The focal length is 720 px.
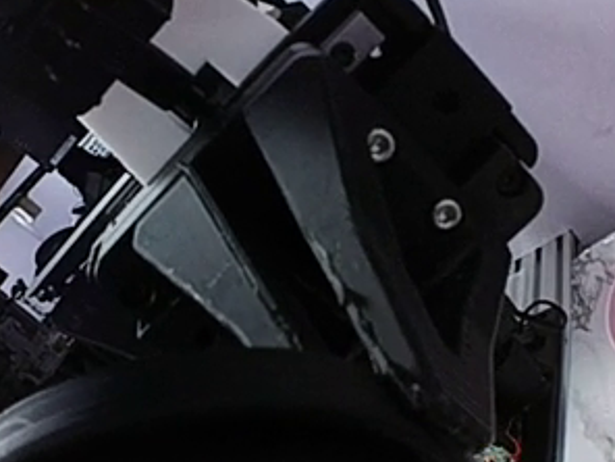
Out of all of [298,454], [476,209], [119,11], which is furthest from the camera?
[476,209]

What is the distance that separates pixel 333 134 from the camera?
12.2 cm

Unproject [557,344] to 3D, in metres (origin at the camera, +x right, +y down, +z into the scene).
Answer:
(0.236, 0.104, 0.641)

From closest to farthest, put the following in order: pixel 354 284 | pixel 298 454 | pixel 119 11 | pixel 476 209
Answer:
pixel 298 454 → pixel 354 284 → pixel 119 11 → pixel 476 209

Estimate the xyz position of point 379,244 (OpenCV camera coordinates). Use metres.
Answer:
(0.011, 0.002, 0.108)

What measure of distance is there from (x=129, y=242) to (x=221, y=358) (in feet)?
0.25

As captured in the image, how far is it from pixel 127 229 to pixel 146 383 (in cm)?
7.6

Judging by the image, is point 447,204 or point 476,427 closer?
point 476,427

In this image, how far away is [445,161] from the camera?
16.7 centimetres

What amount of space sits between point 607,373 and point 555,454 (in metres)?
0.08

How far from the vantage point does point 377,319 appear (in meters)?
0.10

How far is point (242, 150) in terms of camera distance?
0.484 feet

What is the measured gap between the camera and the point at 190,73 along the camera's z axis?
15.9cm

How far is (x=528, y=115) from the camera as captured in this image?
0.70m

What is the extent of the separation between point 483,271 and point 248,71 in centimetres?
7.2

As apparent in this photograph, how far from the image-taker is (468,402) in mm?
95

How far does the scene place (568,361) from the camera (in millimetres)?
618

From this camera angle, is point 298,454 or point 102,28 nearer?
point 298,454

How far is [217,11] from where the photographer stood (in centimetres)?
15.9

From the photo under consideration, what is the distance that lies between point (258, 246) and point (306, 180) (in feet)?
0.07

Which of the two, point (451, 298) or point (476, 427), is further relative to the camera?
point (451, 298)

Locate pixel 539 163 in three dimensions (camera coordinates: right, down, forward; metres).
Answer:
(0.245, -0.073, 0.733)

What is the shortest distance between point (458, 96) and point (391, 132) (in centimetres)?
2.7
